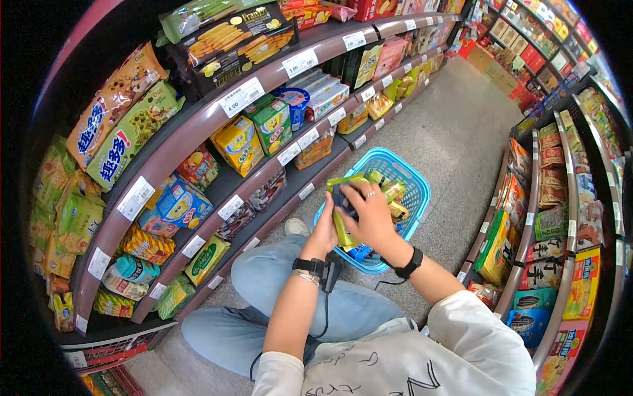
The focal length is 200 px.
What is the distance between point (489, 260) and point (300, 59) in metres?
1.075

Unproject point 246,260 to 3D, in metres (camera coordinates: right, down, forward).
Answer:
(-0.188, 0.139, 0.414)

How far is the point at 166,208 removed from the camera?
338mm

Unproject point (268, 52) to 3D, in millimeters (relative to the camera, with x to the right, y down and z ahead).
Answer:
(-105, -245, 268)

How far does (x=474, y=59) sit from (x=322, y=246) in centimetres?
315.0

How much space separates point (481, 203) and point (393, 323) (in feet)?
3.741

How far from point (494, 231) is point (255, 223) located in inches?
45.98

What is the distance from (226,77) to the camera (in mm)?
245

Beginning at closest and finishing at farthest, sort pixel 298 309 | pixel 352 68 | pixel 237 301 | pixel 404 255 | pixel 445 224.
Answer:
pixel 298 309, pixel 404 255, pixel 352 68, pixel 237 301, pixel 445 224

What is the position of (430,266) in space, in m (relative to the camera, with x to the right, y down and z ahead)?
(0.188, 0.129, 0.336)

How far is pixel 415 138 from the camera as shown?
1.172 meters

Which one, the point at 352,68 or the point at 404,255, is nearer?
the point at 404,255

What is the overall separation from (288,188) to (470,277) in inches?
38.33

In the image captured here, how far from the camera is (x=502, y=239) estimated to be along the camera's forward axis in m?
0.771

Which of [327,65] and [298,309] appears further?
[327,65]

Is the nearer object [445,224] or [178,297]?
[178,297]

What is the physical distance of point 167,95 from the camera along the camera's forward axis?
0.214 m

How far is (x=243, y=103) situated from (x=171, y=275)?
554 mm

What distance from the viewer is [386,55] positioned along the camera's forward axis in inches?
24.73

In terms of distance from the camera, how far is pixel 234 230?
698 millimetres

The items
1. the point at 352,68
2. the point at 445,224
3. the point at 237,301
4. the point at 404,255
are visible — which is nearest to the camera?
the point at 404,255

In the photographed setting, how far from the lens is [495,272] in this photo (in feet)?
2.346

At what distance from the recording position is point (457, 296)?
0.959ft
